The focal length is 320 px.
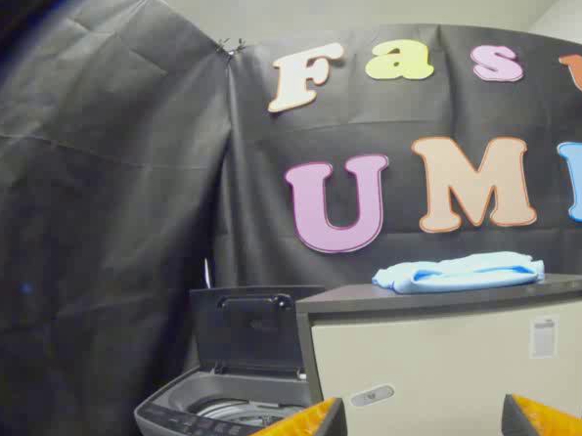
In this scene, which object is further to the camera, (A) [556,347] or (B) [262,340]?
(B) [262,340]

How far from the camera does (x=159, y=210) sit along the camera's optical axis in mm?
862

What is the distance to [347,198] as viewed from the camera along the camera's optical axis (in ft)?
3.027

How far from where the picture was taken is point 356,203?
0.908 metres

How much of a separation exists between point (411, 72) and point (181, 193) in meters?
0.837

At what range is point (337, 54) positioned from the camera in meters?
1.047

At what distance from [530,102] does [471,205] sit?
0.487 meters

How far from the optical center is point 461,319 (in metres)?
0.303

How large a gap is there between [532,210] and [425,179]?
33.0 centimetres

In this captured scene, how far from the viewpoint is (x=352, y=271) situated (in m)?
0.887

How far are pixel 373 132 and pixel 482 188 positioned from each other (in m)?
0.379

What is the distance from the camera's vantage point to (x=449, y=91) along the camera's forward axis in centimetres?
87.4

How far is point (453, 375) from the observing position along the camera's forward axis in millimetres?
293

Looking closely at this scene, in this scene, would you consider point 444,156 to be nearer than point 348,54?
Yes

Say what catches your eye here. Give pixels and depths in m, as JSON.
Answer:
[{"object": "cabinet", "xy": [458, 422], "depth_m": 0.278}, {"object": "clothes", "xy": [461, 272], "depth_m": 0.329}, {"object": "washer", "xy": [223, 414], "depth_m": 0.612}]

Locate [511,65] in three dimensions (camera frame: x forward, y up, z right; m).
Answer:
(0.827, 0.678, 0.672)

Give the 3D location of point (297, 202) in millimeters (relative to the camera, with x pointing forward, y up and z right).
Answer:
(989, 52, 19)
